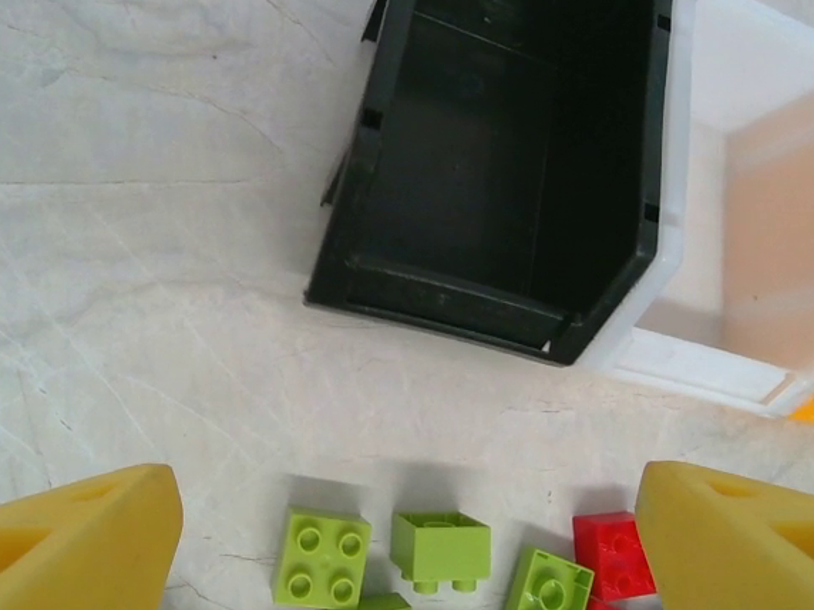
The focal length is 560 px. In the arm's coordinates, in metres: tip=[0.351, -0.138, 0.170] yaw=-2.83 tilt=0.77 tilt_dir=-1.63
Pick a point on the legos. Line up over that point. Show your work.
Legos: pixel (326, 560)
Spot straight below the gripper: (284, 454)
Gap right in the picture: about 0.014 m
Gap up in the picture: about -0.038 m
Picture right, in the arm's axes = (cos(yaw), sin(yaw)) = (cos(-2.83), sin(-2.83)) = (-0.952, -0.307)
Picture up, in the arm's axes = (-sin(yaw), cos(yaw)) = (0.307, -0.952)
Move = gap right * picture right + gap up * picture up = 0.014 * (-0.952, -0.307) + (-0.038) * (0.307, -0.952) = (-0.025, 0.032) m
Target = tip + move = (0.351, -0.138) + (-0.025, 0.032) = (0.326, -0.106) m
Distance to move = sqrt((-0.025)^2 + 0.032^2) = 0.041 m
Already lined up (within 0.02 m)? 0.041 >= 0.02, so no
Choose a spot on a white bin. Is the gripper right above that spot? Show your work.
White bin: pixel (766, 196)
Spot straight below the gripper: (284, 454)
Gap right in the picture: about 0.249 m
Gap up in the picture: about 0.131 m
Picture right, in the arm's axes = (cos(yaw), sin(yaw)) = (cos(-2.83), sin(-2.83)) = (-0.952, -0.307)
Picture up, in the arm's axes = (-sin(yaw), cos(yaw)) = (0.307, -0.952)
Move = gap right * picture right + gap up * picture up = 0.249 * (-0.952, -0.307) + 0.131 * (0.307, -0.952) = (-0.197, -0.201) m
Target = tip + move = (0.351, -0.138) + (-0.197, -0.201) = (0.154, -0.339) m
Distance to move = sqrt((-0.197)^2 + (-0.201)^2) = 0.281 m
Lined up (within 0.02 m)? 0.281 >= 0.02, so no
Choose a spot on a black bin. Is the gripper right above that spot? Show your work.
Black bin: pixel (511, 152)
Spot straight below the gripper: (284, 454)
Gap right in the picture: about 0.108 m
Gap up in the picture: about 0.148 m
Picture right, in the arm's axes = (cos(yaw), sin(yaw)) = (cos(-2.83), sin(-2.83)) = (-0.952, -0.307)
Picture up, in the arm's axes = (-sin(yaw), cos(yaw)) = (0.307, -0.952)
Move = gap right * picture right + gap up * picture up = 0.108 * (-0.952, -0.307) + 0.148 * (0.307, -0.952) = (-0.057, -0.174) m
Target = tip + move = (0.351, -0.138) + (-0.057, -0.174) = (0.294, -0.312) m
Distance to move = sqrt((-0.057)^2 + (-0.174)^2) = 0.183 m
Lined up (within 0.02 m)? 0.183 >= 0.02, so no
